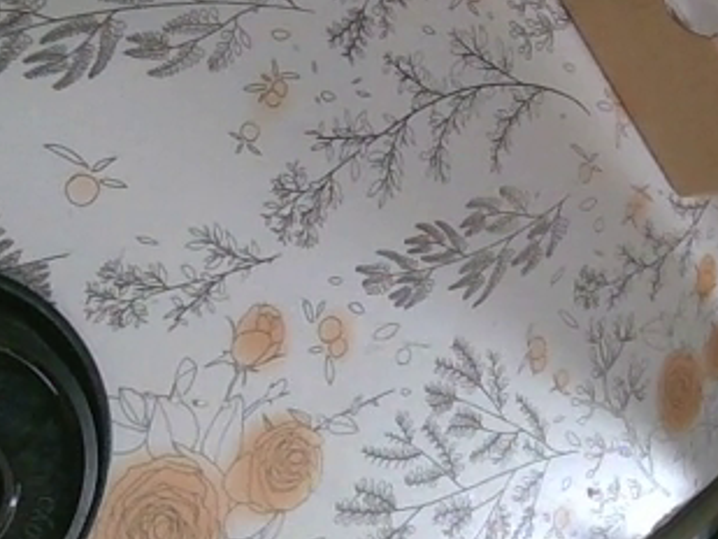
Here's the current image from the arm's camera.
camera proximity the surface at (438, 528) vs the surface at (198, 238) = surface at (198, 238)
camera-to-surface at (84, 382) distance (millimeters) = 216
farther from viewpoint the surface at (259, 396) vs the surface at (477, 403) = surface at (477, 403)
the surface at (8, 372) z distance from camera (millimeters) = 193
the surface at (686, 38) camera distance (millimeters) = 324
